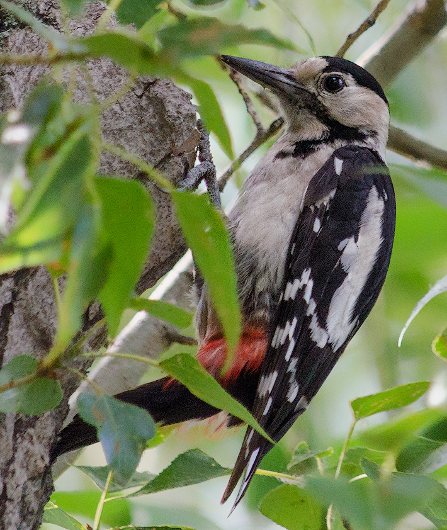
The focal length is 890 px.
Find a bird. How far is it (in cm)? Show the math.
Pixel: (292, 257)
Endpoints: (223, 499), (361, 68)
Size in pixels = √((361 − 223)² + (499 − 68)²) = 453 px
Actual size ≈ 14.2 cm
Distance = focal length × actual size ÷ size in pixels = 890 × 14.2 ÷ 453 = 27.9 cm
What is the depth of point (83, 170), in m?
0.15
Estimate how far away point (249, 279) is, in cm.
28.4
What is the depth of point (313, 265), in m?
0.27
